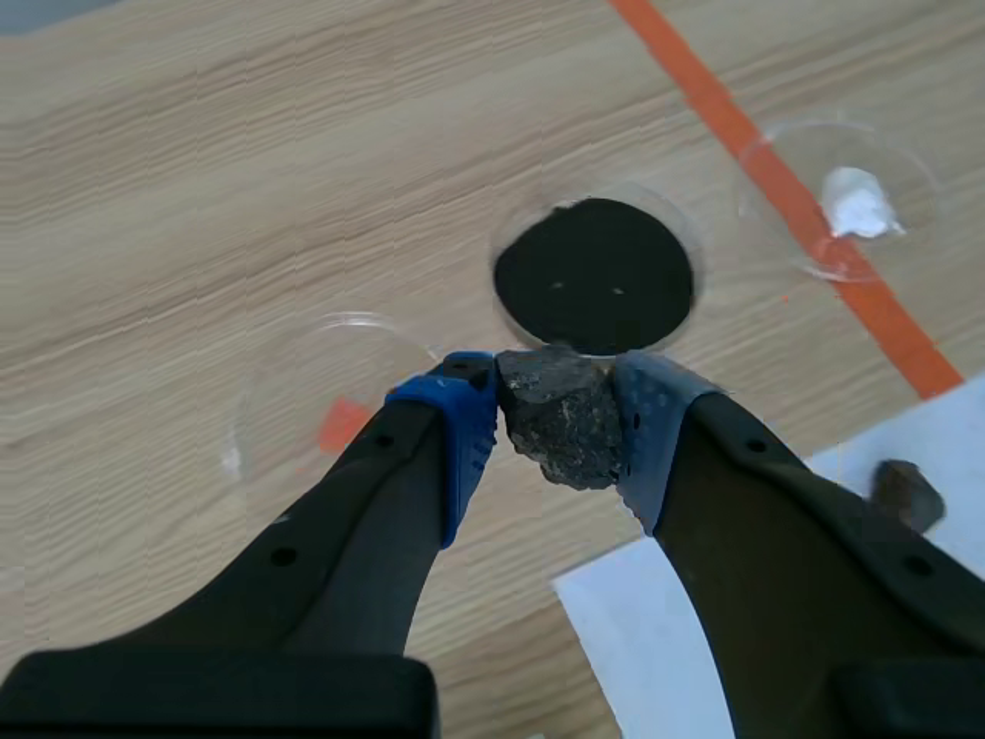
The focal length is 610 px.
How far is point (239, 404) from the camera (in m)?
0.24
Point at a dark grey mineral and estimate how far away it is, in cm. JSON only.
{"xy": [556, 396], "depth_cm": 14.1}
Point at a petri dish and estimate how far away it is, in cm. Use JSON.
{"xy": [319, 381], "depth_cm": 24.2}
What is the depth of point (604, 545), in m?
0.21
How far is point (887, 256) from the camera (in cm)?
25.5
